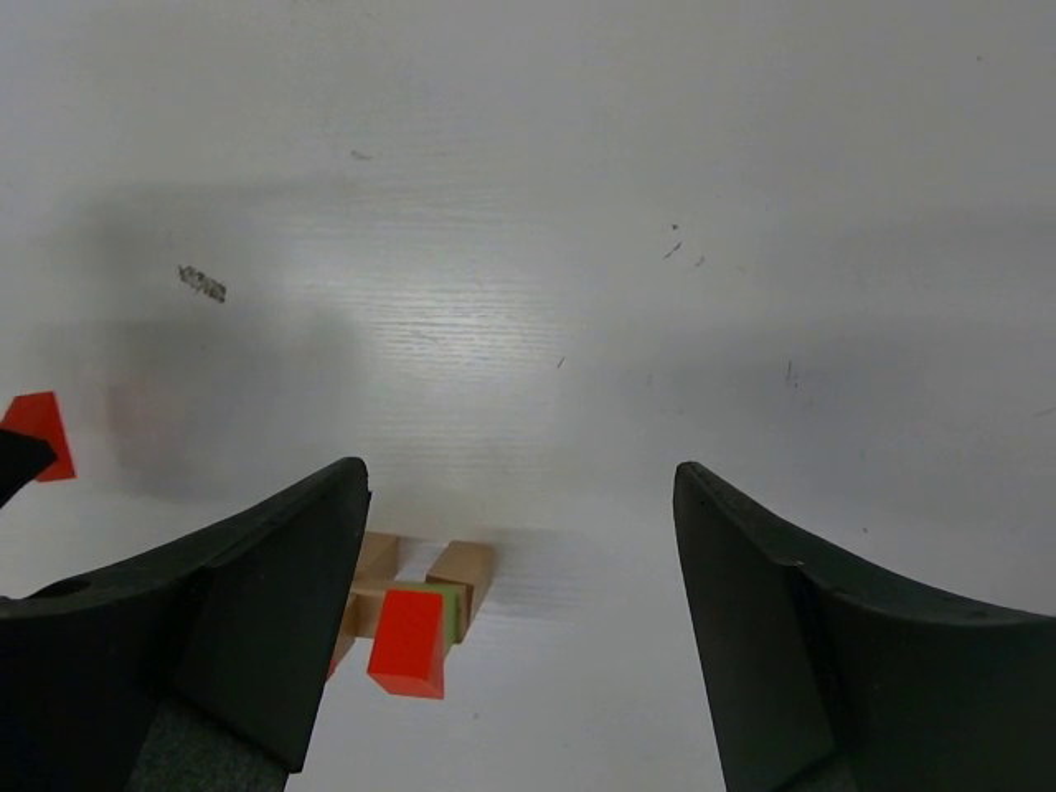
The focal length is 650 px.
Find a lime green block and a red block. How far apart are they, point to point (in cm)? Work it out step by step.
Lime green block: at (449, 636), depth ~ 29.0 cm
Red block: at (405, 664), depth ~ 25.5 cm
Gap in the image plane ~ 1.3 cm
Depth gap = 29.0 - 25.5 = 3.5 cm
Straight-line distance = sqrt(gap in the image plane**2 + depth gap**2) = sqrt(1.3**2 + 3.5**2) = 3.7 cm
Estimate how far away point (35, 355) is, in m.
0.378
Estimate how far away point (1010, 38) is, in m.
0.296
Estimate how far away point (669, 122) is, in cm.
31.9
